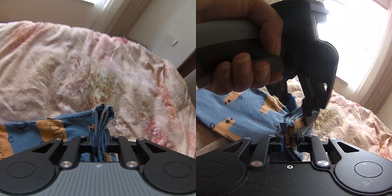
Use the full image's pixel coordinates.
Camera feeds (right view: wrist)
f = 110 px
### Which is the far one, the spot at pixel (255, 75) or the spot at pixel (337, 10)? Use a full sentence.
Between the spot at pixel (255, 75) and the spot at pixel (337, 10), the greater distance from the camera belongs to the spot at pixel (337, 10).

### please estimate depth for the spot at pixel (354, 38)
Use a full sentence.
By my estimate, the spot at pixel (354, 38) is 75.9 inches from the camera.

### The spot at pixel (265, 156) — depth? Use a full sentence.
By my estimate, the spot at pixel (265, 156) is 2.4 inches from the camera.

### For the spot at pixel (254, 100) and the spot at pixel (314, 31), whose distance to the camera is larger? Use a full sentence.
Between the spot at pixel (254, 100) and the spot at pixel (314, 31), the greater distance from the camera belongs to the spot at pixel (254, 100).

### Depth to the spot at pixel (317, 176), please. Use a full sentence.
From the viewpoint of this photo, the spot at pixel (317, 176) is 1.8 inches away.

